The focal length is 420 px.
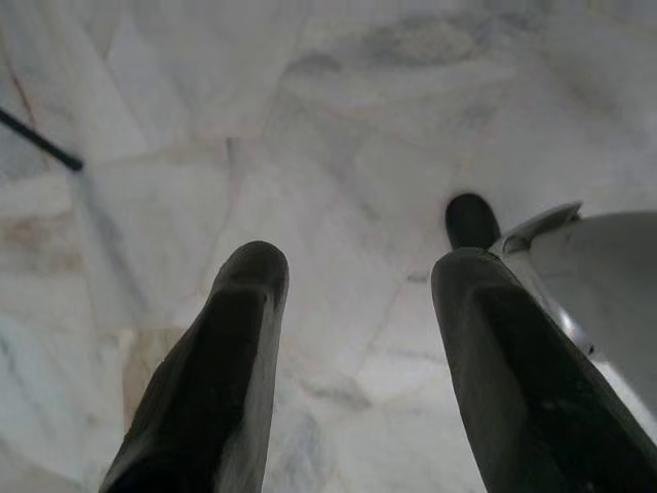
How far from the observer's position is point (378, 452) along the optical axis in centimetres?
69.0

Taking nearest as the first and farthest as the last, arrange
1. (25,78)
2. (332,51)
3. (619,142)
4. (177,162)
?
(619,142) → (332,51) → (177,162) → (25,78)

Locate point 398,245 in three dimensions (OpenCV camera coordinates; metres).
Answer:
(0.104, -0.002, 0.648)

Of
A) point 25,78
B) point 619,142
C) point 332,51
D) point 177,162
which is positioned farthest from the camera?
point 25,78

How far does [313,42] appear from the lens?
25.83 inches

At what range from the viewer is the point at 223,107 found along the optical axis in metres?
0.705

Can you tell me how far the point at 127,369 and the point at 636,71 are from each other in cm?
96.2

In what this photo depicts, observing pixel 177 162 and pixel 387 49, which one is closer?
pixel 387 49

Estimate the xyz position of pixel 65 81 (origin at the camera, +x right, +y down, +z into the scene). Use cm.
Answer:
(-52.7, -32.8, 82.4)

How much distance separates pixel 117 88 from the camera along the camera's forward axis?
2.561 feet

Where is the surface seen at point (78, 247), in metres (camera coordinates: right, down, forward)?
(-0.494, 0.000, 0.815)

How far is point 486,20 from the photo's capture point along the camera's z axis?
59.2 cm

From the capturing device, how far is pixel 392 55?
24.70 inches

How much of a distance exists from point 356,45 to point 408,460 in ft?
2.173

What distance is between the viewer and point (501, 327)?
0.068 metres

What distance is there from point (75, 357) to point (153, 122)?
49.4 cm

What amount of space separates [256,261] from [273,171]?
61.7cm

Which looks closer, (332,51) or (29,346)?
(332,51)

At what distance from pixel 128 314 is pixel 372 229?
495 millimetres

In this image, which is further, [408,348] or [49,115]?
[49,115]

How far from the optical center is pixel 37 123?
0.842m

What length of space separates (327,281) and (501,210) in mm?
286

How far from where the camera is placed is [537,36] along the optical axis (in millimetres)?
578
